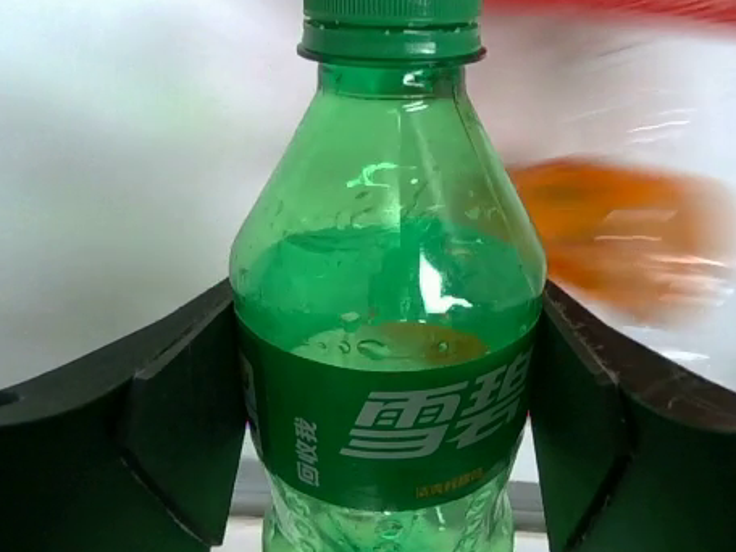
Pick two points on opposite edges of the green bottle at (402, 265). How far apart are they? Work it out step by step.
Actual size ≈ 5.3 cm
Endpoints: (231, 265), (544, 265)
Size in the image = 544 − 231 = 313 px
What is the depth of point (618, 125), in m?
0.417
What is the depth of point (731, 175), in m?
0.484
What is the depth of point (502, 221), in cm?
10.1
